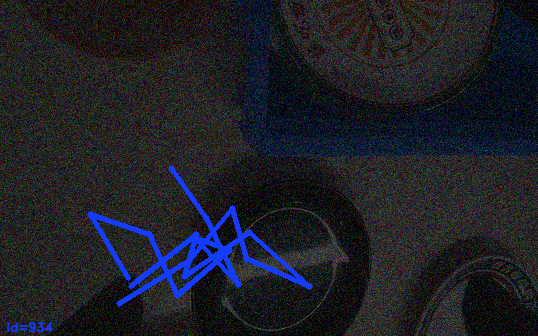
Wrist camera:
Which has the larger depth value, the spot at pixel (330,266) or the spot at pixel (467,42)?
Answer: the spot at pixel (330,266)
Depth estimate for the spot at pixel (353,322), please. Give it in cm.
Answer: 35.1 centimetres
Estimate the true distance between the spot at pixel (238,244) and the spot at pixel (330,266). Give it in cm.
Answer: 8.9 centimetres
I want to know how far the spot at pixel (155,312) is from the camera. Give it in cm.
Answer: 29.8 centimetres
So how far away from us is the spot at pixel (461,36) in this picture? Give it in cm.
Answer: 25.6 centimetres
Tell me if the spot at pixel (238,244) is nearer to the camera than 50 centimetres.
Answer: yes
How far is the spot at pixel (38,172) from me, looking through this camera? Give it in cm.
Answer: 25.5 centimetres
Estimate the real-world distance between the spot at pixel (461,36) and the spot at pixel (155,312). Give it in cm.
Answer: 31.8 centimetres
